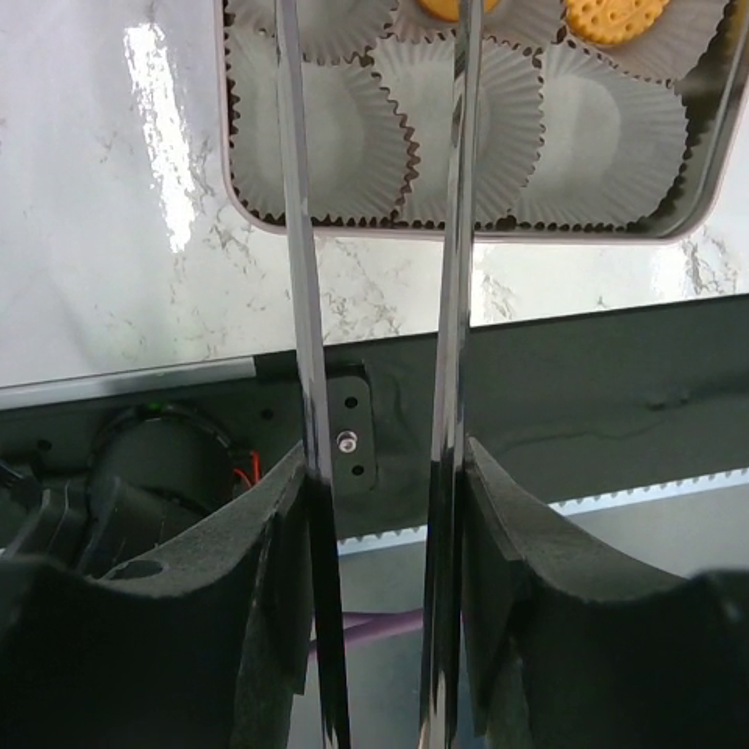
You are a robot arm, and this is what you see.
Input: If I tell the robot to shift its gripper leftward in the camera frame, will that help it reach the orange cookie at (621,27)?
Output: no
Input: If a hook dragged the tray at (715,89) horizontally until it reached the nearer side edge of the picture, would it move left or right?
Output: right
